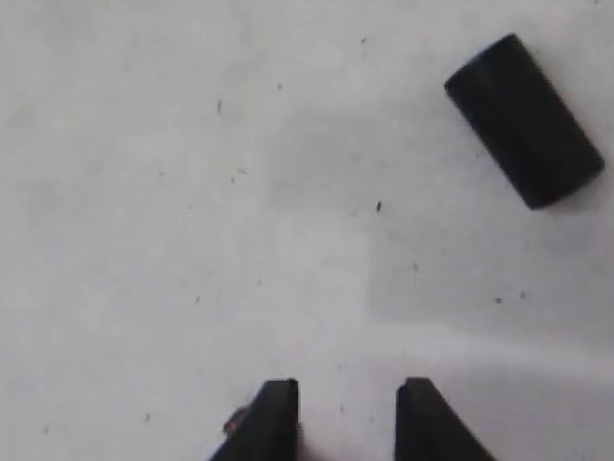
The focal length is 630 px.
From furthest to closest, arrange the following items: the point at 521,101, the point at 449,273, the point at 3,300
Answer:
1. the point at 3,300
2. the point at 449,273
3. the point at 521,101

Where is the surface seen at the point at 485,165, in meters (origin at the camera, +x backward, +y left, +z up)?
(-0.142, -0.041, 0.015)

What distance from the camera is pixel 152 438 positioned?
0.18m

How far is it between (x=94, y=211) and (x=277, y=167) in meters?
0.05

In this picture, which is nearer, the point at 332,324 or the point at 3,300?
the point at 332,324

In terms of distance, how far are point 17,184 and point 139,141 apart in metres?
0.04

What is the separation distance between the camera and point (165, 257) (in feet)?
0.56

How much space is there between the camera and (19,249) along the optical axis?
0.18m

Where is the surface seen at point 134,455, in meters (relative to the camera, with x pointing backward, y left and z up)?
(-0.186, 0.049, -0.064)

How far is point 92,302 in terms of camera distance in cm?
17.8

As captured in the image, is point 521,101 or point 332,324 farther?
point 332,324

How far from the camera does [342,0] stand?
14.3 cm

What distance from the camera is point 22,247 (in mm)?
180

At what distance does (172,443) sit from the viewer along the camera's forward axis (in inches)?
7.14

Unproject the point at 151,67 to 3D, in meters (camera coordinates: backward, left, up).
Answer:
(-0.158, 0.038, 0.040)

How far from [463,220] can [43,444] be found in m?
0.14

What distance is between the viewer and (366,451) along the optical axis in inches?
6.51

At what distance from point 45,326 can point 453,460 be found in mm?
138

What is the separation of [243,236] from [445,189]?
0.05m

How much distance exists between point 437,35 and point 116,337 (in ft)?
0.38

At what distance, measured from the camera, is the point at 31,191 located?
0.17m

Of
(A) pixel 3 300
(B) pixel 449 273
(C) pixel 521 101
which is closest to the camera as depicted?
(C) pixel 521 101

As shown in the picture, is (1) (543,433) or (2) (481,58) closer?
(2) (481,58)
